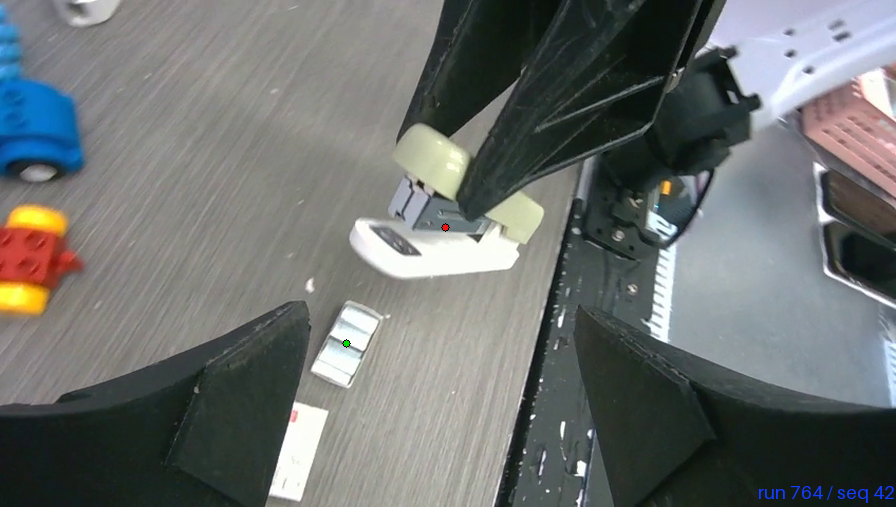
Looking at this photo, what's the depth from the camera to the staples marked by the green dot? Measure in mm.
323
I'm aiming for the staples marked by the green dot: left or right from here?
left
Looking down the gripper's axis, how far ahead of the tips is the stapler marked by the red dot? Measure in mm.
35
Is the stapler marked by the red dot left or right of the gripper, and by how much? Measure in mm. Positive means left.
-2
